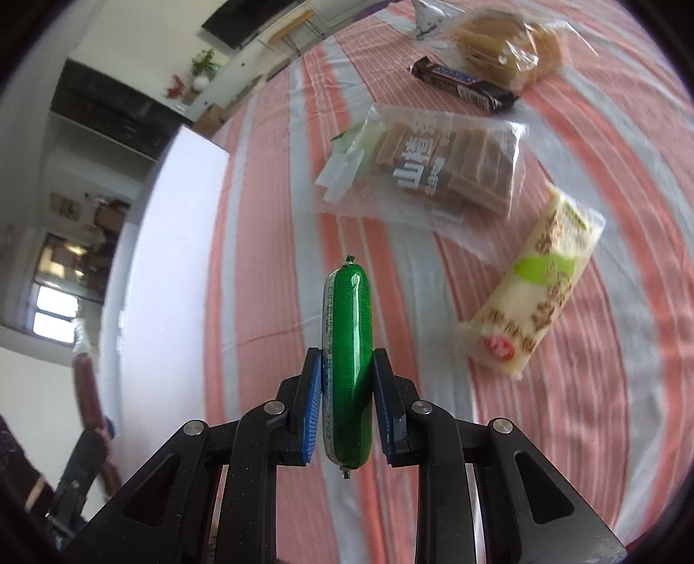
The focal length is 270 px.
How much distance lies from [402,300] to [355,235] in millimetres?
59

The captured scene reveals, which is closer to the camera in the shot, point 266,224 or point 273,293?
point 273,293

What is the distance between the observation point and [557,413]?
3.44 inches

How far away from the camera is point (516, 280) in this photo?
10.0 centimetres

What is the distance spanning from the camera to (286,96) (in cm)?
32.8

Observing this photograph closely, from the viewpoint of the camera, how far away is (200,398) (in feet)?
0.823

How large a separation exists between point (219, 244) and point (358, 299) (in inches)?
9.64

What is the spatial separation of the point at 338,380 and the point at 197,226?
0.998 feet

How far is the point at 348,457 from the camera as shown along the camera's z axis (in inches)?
3.77

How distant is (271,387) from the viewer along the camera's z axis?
19.4 centimetres

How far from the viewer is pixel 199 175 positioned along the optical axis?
1.073ft

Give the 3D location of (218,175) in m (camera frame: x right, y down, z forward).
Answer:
(-0.195, -0.174, 0.362)

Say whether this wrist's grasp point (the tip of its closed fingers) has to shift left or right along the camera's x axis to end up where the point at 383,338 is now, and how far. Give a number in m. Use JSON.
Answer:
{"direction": "right", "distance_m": 0.022}

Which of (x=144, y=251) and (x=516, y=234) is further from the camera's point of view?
(x=144, y=251)

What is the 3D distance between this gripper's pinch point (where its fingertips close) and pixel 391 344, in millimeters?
33

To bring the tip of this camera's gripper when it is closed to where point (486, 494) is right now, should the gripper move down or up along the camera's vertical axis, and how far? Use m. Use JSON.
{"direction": "down", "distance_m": 0.023}

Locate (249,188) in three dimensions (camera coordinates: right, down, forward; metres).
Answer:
(-0.113, -0.119, 0.294)

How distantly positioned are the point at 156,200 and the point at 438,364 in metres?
0.341

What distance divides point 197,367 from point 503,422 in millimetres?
298

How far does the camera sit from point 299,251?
0.698 ft

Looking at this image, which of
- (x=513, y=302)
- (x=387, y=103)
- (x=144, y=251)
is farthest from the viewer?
(x=144, y=251)

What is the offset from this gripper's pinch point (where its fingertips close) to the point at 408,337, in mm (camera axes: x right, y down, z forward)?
(35, -9, 15)

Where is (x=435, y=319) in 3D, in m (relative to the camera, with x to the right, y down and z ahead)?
(0.050, 0.017, 0.139)

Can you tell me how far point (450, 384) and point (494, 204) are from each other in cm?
10.2

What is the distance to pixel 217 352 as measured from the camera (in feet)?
0.813

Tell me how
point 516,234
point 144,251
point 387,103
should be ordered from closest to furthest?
point 516,234
point 387,103
point 144,251

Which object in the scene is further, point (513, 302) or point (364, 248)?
point (364, 248)
